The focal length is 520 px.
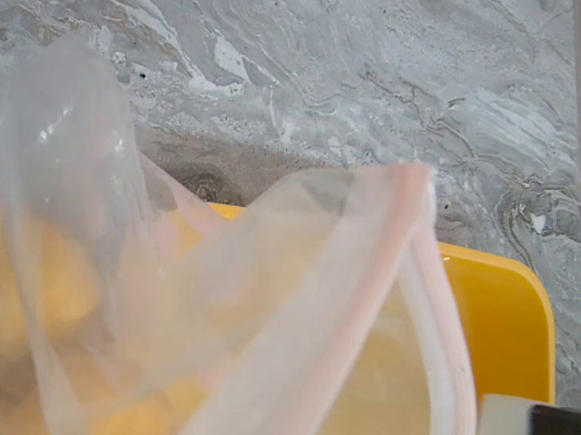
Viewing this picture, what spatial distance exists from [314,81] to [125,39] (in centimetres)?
15.6

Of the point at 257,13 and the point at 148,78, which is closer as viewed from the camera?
the point at 148,78

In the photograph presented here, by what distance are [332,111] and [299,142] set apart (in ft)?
0.137

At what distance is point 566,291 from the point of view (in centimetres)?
60.3

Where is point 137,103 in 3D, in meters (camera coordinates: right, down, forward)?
(-0.104, -0.072, 0.343)

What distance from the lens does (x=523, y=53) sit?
595mm

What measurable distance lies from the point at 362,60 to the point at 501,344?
0.239 meters

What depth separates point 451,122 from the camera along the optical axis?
1.727ft

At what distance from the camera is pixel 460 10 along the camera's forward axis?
1.795 ft

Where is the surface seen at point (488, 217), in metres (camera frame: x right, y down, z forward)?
(0.167, 0.002, 0.544)

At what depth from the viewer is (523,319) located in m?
0.459

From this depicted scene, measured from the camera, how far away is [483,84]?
556 millimetres

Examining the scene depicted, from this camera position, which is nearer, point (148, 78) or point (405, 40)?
point (148, 78)

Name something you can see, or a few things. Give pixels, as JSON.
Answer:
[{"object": "clear pink-zippered plastic bag", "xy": [212, 382]}]

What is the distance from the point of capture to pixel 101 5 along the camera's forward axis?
334 mm

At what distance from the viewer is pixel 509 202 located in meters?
0.563

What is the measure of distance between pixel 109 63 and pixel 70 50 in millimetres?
27

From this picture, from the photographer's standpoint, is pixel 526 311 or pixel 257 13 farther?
pixel 526 311
